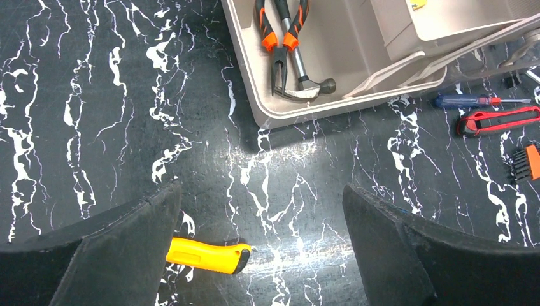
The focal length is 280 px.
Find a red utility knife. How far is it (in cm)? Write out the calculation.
Pixel: (483, 122)
Edge pixels: (497, 111), (499, 133)
Size in pixels = √((499 − 497)² + (133 − 111)²) = 22 px
True size ≈ 3.4 cm
Depth = focal length × true size / size in pixels = 280 × 3.4 / 22 = 43.3 cm
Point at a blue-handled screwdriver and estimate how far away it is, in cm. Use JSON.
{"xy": [447, 101], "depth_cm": 40.6}
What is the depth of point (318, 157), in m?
0.37
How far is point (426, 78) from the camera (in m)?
0.30
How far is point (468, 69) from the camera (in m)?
0.32
